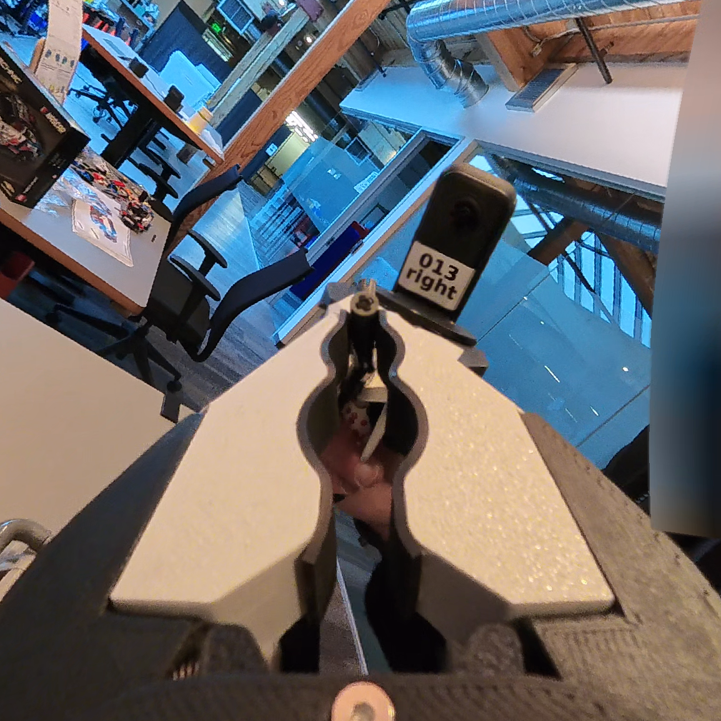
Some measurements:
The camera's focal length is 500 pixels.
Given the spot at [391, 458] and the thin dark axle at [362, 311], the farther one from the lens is the spot at [391, 458].
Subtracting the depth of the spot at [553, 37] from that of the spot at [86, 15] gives 40.1 inches.
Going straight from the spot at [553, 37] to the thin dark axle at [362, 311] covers 182.1 inches.
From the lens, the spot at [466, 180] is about 10.6 inches away.
